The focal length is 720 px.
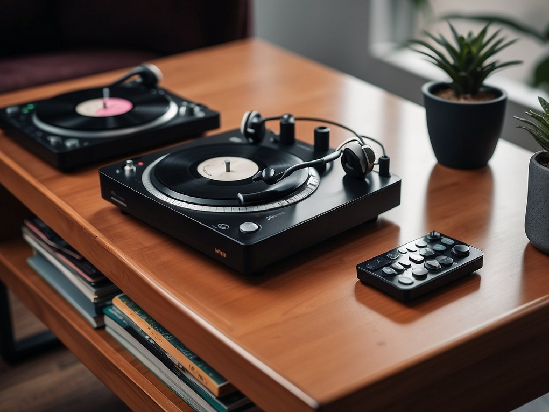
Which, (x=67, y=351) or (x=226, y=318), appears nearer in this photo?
(x=226, y=318)

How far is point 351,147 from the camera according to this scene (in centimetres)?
96

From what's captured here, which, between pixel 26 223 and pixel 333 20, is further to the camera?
pixel 333 20

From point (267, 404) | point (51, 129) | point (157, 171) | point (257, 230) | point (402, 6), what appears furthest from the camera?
point (402, 6)

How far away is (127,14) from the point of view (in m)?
2.30

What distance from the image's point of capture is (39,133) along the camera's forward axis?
1.21 m

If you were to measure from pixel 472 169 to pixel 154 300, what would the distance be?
58cm

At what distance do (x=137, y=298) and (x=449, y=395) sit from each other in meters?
0.39

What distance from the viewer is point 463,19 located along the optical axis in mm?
2517

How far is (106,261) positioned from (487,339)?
1.62 feet

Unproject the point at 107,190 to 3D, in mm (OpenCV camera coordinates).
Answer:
(-238, -22, 1024)

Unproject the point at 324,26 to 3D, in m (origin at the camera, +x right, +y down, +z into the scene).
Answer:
(0.20, -0.72, 2.88)

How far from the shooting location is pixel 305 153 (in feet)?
3.54

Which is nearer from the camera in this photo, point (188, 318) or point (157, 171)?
point (188, 318)

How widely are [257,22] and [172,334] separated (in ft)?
7.74

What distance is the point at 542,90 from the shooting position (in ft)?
7.86

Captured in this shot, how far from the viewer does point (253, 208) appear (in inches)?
35.8

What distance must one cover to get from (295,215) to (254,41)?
1.07m

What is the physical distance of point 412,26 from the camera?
9.33ft

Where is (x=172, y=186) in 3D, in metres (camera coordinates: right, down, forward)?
(-0.14, -0.03, 0.97)

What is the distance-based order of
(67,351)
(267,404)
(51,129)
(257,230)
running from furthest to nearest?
(67,351) → (51,129) → (257,230) → (267,404)

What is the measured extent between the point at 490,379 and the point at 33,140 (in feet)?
2.64

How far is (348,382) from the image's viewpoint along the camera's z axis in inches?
26.7
